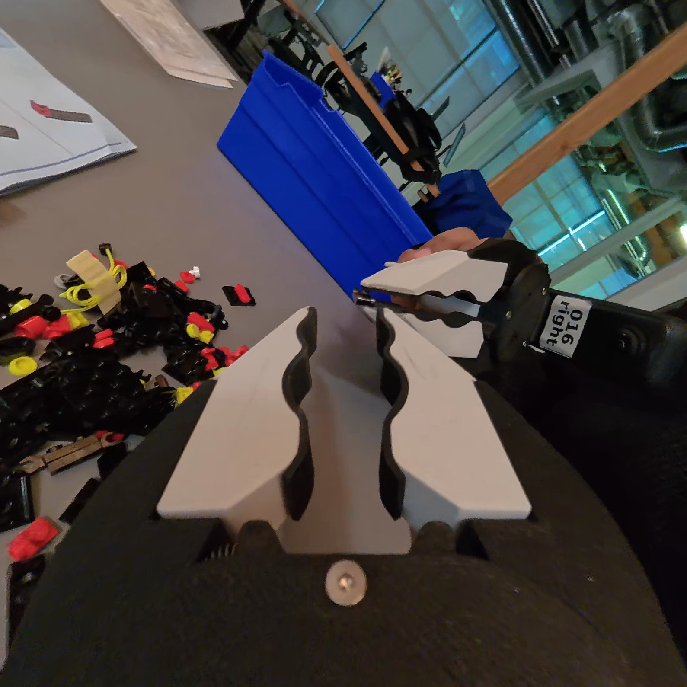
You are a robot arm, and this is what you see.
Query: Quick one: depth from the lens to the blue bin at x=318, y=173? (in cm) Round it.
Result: Roughly 37 cm.
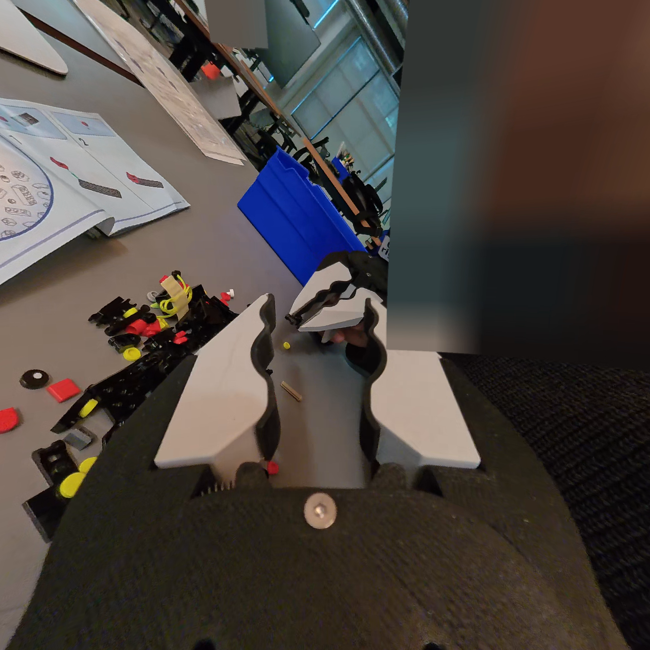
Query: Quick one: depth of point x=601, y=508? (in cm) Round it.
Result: Roughly 16 cm.
